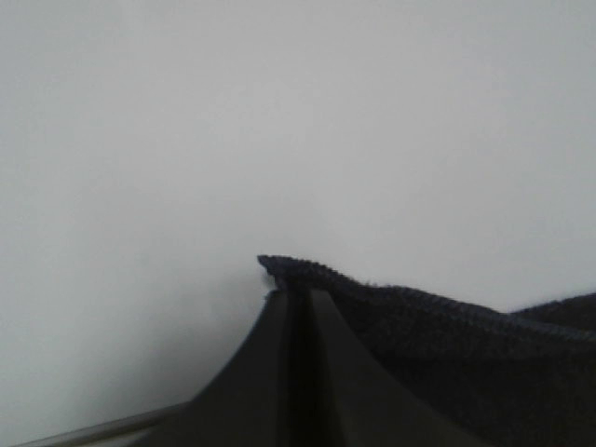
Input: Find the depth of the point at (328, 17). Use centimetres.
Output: 25.1 cm
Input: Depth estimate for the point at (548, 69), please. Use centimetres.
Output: 23.6 cm
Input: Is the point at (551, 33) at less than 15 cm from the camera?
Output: No
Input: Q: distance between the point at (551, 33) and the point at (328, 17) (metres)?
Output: 0.126 m
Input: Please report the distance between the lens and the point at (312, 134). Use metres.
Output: 0.189 m
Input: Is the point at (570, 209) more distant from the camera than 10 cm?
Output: Yes
